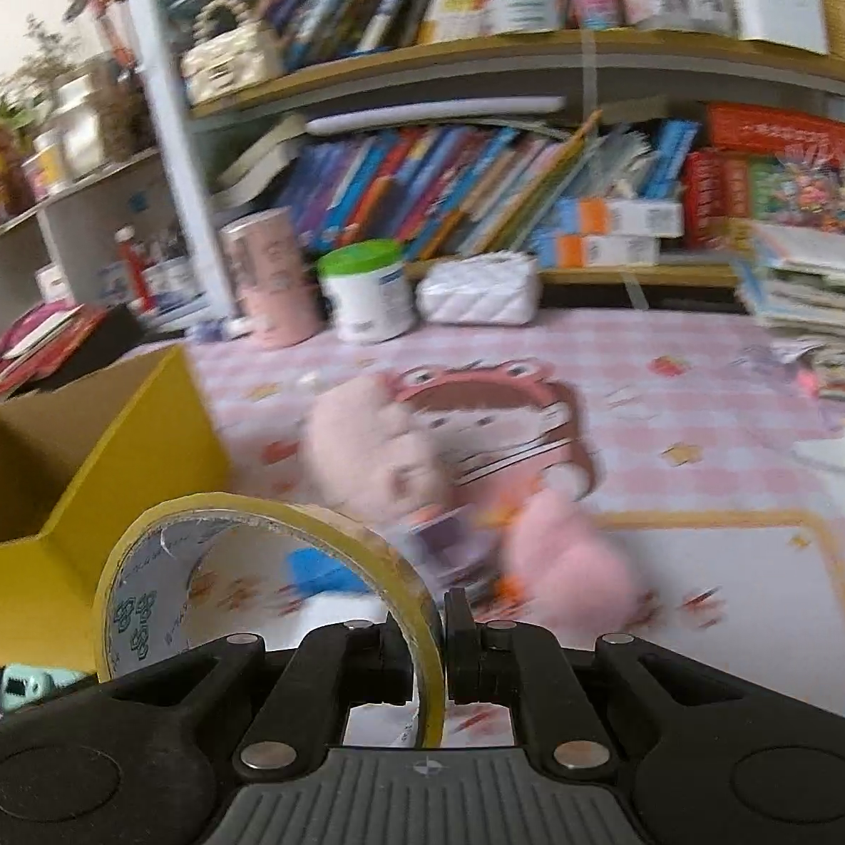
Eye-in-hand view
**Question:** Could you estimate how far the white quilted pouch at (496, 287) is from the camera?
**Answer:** ~53.9 centimeters

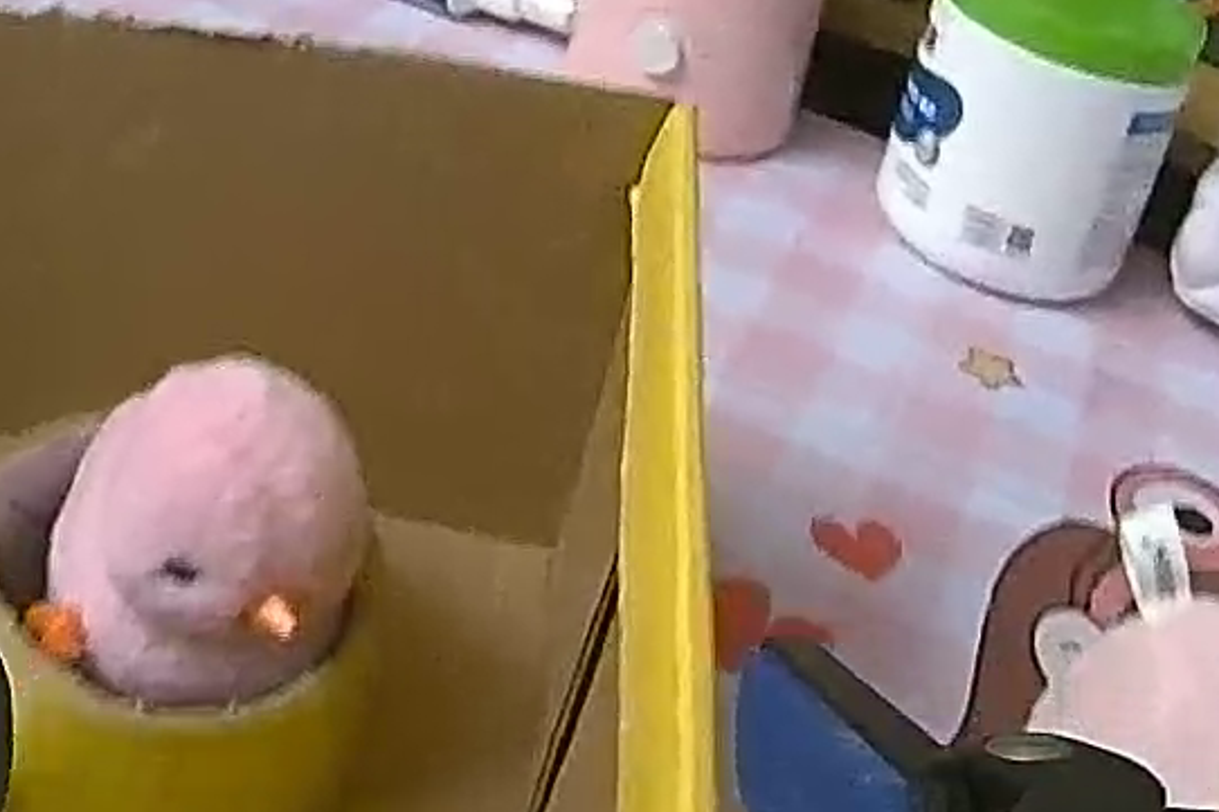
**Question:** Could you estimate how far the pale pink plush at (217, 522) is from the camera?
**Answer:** ~28.1 centimeters

